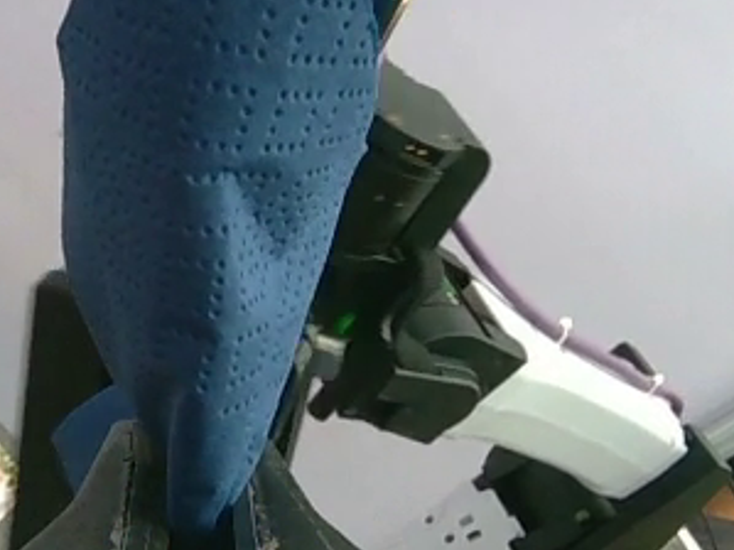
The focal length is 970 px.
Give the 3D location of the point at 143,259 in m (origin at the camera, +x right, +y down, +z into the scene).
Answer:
(-0.023, -0.002, 0.096)

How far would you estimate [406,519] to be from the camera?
93.4cm

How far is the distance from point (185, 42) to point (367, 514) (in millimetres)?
879

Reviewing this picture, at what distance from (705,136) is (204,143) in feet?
2.589

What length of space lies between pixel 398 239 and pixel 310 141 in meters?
0.249

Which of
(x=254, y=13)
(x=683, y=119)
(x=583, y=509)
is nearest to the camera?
(x=254, y=13)

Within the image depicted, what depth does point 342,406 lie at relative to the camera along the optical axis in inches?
14.42

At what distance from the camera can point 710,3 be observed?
2.584ft

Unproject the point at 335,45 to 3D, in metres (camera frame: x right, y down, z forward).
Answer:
(-0.003, -0.021, 0.092)

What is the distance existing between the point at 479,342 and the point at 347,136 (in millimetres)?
291

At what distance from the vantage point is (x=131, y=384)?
0.102 meters

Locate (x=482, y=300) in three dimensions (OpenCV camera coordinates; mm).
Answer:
(47, 11, 416)

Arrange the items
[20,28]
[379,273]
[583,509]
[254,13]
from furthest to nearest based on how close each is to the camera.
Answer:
[20,28] > [583,509] > [379,273] > [254,13]

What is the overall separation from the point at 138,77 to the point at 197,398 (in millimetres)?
34

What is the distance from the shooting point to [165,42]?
88 mm

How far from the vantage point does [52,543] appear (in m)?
0.090

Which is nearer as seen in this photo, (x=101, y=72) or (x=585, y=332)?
(x=101, y=72)

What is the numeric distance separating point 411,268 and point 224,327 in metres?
0.261

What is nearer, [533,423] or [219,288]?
[219,288]

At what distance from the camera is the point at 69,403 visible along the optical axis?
0.778 ft

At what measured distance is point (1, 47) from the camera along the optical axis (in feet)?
2.448

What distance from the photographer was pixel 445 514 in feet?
1.930
